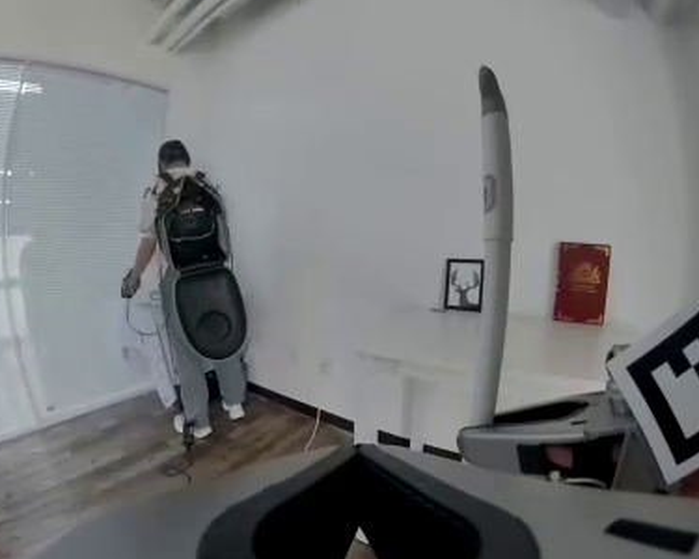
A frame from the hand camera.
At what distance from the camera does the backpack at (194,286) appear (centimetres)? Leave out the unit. 126
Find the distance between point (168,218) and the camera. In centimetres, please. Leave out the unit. 121
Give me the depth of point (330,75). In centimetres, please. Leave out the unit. 134
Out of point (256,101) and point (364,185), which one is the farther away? point (256,101)
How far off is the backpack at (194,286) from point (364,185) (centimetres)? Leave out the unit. 94
